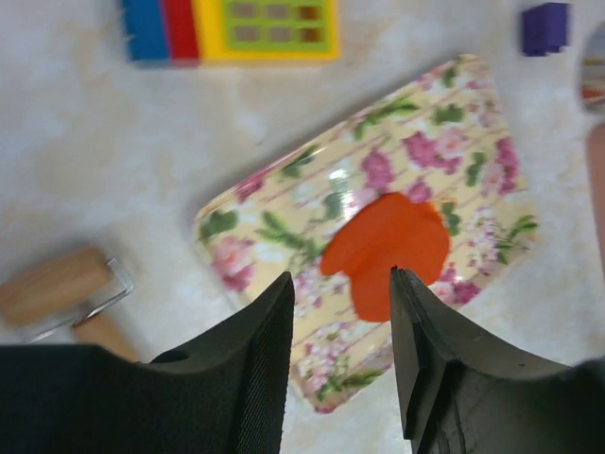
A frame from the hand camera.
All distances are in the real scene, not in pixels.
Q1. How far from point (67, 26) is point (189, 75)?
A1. 2.9 in.

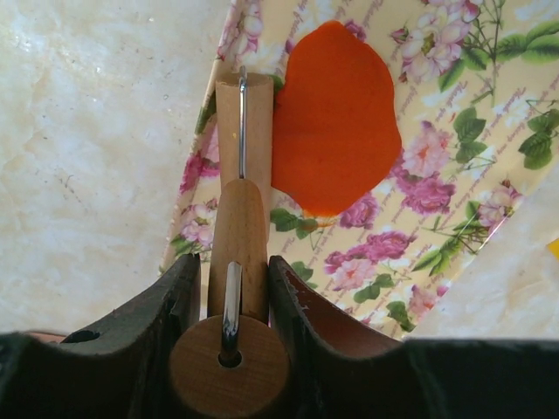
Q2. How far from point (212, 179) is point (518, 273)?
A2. 10.1 in.

